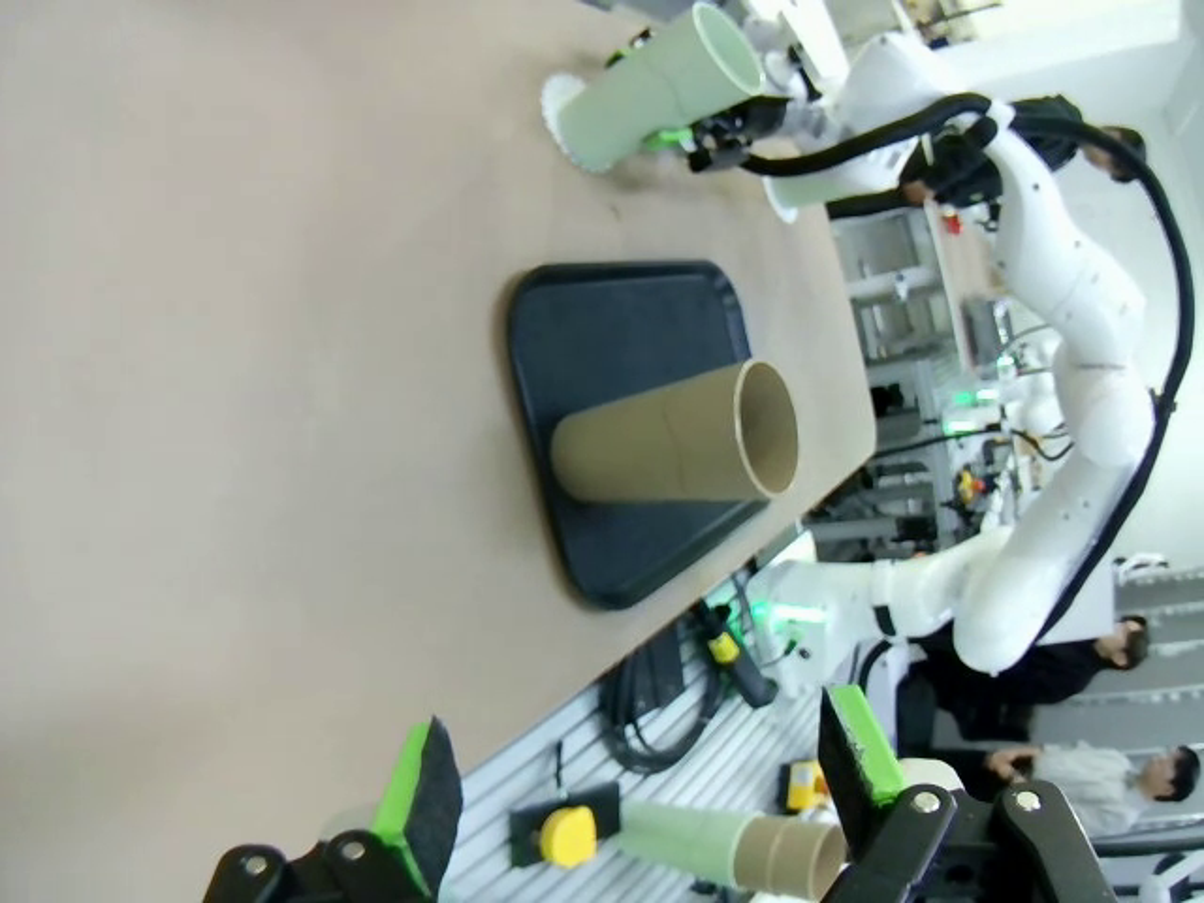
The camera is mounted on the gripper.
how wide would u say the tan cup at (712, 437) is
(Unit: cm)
about 7.1cm
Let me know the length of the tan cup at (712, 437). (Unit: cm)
about 16.8cm
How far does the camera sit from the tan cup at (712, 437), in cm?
about 38.4cm
